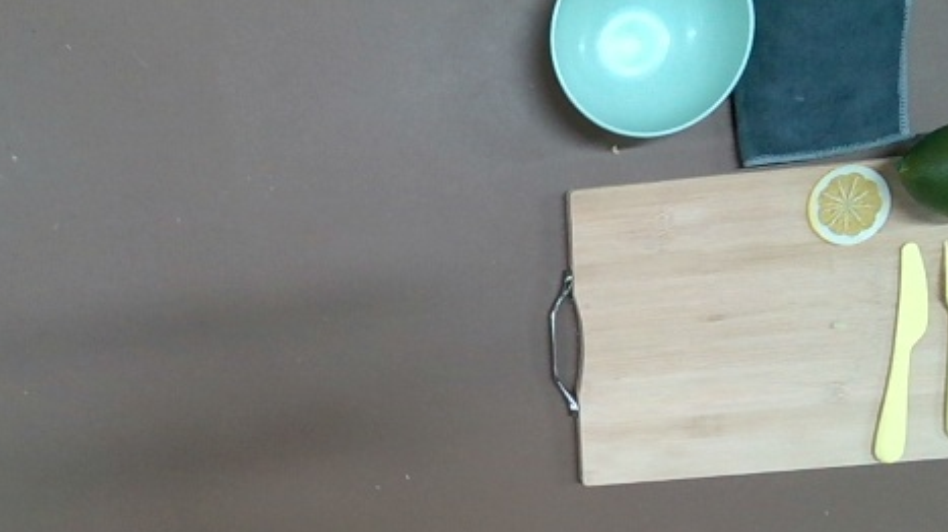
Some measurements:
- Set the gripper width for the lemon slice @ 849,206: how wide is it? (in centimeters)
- About 5.9 centimeters.
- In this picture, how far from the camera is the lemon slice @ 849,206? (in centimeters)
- Roughly 57.4 centimeters.
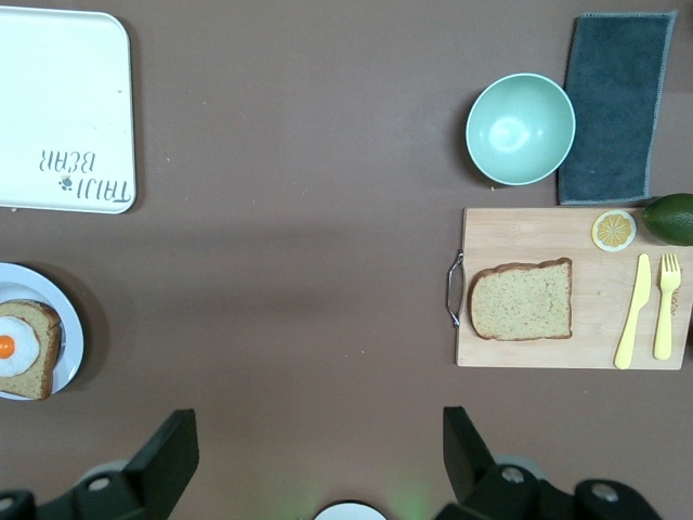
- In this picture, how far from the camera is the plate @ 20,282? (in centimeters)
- Roughly 61.1 centimeters.
